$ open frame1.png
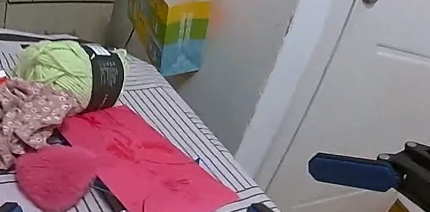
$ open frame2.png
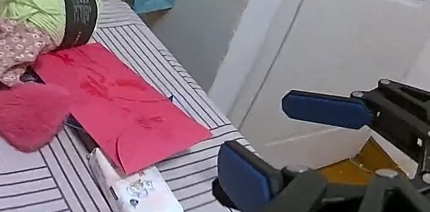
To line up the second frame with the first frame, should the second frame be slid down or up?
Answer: down
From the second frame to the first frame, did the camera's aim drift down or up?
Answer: up
